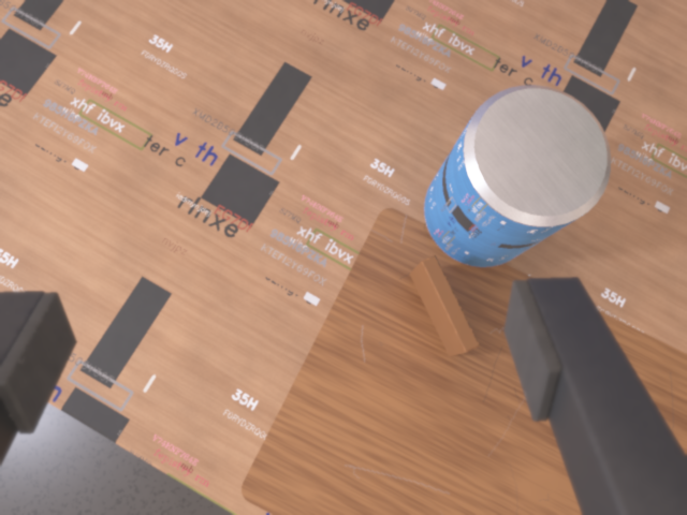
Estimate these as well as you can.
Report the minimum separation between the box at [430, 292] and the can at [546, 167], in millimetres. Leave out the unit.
17
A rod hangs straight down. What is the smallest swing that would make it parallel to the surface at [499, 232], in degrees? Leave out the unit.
0
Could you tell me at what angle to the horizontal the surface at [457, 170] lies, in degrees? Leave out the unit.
90
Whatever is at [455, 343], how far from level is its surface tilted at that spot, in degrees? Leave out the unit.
89
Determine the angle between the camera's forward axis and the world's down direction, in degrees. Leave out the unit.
12
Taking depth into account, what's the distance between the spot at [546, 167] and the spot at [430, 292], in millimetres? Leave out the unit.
103
